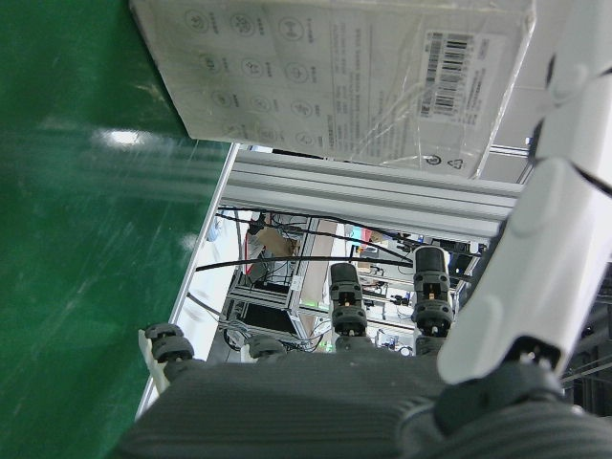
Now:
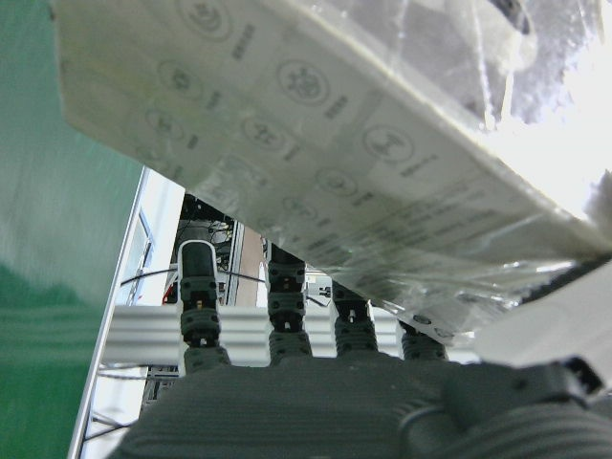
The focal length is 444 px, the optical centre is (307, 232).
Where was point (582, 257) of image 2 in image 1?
out of view
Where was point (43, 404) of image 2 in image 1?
[190, 161]
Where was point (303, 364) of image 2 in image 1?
on the gripper
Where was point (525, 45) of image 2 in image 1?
out of view
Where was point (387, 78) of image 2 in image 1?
out of view
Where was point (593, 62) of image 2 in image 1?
out of view
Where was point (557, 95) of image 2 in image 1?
out of view
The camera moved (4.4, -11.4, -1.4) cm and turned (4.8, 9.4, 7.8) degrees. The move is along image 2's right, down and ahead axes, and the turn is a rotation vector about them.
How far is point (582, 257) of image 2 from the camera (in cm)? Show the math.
Match in image 1: out of view, so can't triangulate
Depth by eye ≈ 9.4 cm
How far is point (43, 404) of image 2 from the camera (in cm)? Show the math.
Match in image 1: (190, 161)
Lens distortion: small
With the camera's turn undone = (190, 161) rotated by (-4.8, -9.4, -7.8) degrees = (103, 218)
Disparity in y = 218 − 404 = -186 px
Pixels from centre = 218 − 232 = -14 px
Depth = (focal length × move down − pixels from centre × move ahead) / disparity = (444 × (-11.4) − (-14) × (-1.4)) / (-186) = (-5061.6 − 19.6) / (-186) = -5081.2 / (-186) = 27.3 cm
